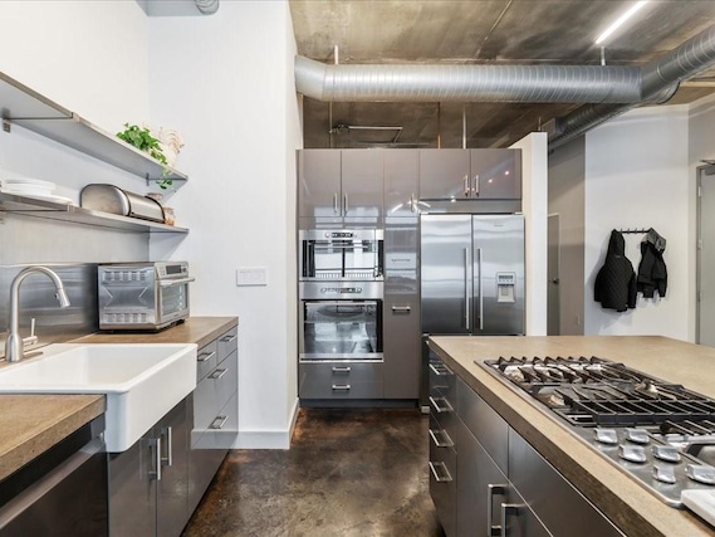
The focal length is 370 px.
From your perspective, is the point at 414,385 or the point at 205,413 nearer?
the point at 205,413

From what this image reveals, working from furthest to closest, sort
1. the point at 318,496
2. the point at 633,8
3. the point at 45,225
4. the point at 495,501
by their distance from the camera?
the point at 633,8, the point at 318,496, the point at 45,225, the point at 495,501

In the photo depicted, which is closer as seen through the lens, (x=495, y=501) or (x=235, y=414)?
(x=495, y=501)

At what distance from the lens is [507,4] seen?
2.84 metres

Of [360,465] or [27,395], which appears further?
[360,465]

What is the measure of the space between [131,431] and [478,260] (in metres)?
2.90

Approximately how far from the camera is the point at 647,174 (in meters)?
4.51

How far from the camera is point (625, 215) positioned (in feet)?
14.8

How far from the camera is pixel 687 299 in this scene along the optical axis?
444 centimetres

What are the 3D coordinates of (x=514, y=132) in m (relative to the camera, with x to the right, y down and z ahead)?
(2.35, -2.03, 5.60)

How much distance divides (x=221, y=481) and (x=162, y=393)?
4.08 ft

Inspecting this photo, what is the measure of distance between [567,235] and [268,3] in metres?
4.40

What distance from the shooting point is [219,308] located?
266 centimetres

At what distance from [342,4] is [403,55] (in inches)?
37.6

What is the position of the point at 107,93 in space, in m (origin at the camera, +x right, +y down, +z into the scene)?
(-1.50, -1.04, 2.22)

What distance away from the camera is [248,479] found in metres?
2.26

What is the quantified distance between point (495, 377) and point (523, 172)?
2.80 m

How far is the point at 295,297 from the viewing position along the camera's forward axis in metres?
3.23

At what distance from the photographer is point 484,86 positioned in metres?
3.22

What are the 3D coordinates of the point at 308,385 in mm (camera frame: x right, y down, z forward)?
(-437, 1038, 3303)

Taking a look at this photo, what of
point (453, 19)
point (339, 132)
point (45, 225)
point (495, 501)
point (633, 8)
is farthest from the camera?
point (339, 132)

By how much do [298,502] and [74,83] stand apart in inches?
101

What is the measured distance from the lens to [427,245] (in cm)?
334
